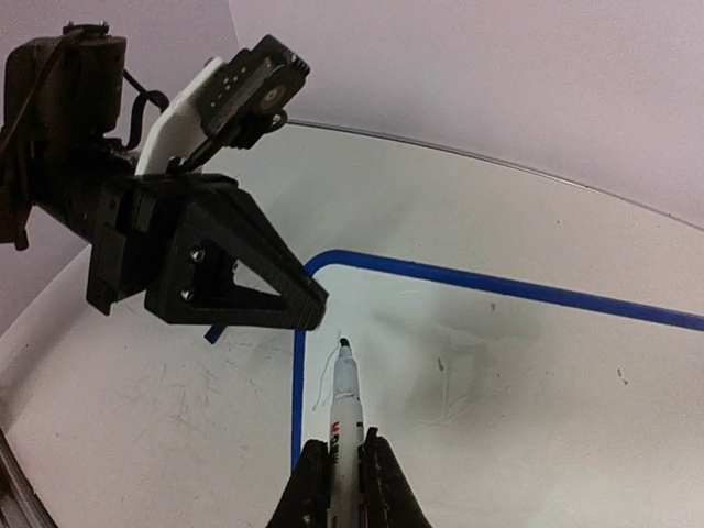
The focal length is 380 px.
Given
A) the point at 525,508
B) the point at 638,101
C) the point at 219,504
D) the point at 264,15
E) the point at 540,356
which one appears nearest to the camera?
the point at 540,356

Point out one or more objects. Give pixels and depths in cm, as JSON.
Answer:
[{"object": "white marker", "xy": [343, 408], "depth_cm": 10.8}, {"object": "faint thin stroke", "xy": [321, 383], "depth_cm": 18.4}]

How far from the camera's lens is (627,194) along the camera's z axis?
0.478 meters

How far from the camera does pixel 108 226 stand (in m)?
0.141

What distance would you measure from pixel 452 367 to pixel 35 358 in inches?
20.34

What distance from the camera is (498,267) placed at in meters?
0.403

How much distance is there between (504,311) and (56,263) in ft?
2.083

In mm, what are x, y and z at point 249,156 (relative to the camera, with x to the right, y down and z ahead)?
(-168, -192, 639)

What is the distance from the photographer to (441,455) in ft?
0.570

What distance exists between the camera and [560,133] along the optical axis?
488 mm

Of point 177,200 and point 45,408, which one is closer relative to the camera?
point 177,200

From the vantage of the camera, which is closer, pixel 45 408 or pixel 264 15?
pixel 45 408

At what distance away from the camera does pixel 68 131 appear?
15.8 centimetres

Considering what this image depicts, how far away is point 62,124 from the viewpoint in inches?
6.07

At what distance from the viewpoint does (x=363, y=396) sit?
17.8 centimetres

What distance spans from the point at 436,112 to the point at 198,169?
50.2 cm

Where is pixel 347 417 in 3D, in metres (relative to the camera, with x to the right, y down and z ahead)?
(0.001, 0.044, 0.105)

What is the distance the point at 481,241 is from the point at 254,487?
35.8 cm
